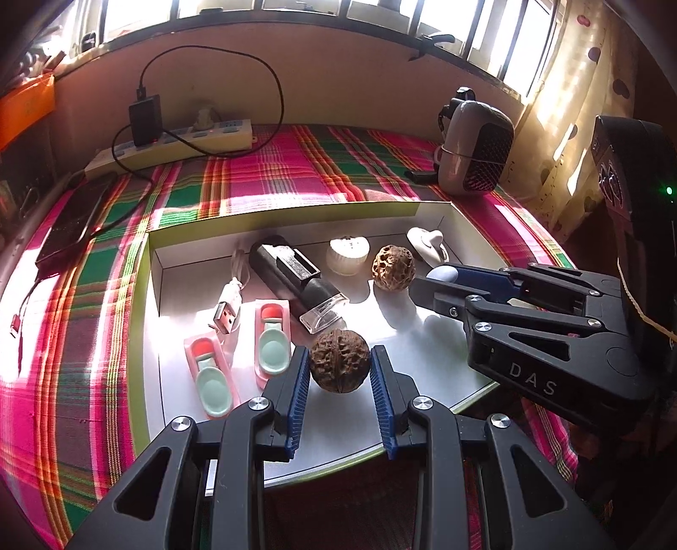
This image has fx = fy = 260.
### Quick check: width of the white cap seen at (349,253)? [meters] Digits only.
0.026

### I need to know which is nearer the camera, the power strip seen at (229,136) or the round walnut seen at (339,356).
round walnut

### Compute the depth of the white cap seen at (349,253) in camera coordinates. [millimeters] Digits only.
166

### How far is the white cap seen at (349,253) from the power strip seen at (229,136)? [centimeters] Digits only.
24.8

